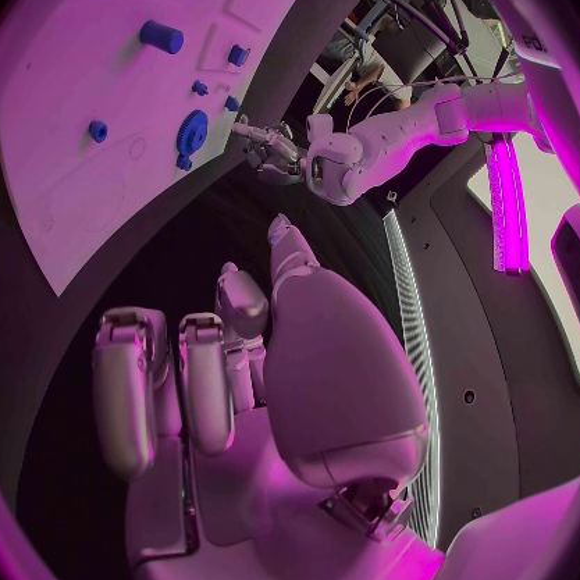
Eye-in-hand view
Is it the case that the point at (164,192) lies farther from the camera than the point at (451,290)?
no

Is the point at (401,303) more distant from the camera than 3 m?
no

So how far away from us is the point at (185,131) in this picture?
0.20 m

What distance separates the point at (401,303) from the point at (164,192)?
2.00 m

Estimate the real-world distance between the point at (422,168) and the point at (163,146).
3.10 m

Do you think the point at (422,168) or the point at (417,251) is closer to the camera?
the point at (417,251)

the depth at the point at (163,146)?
0.19 m

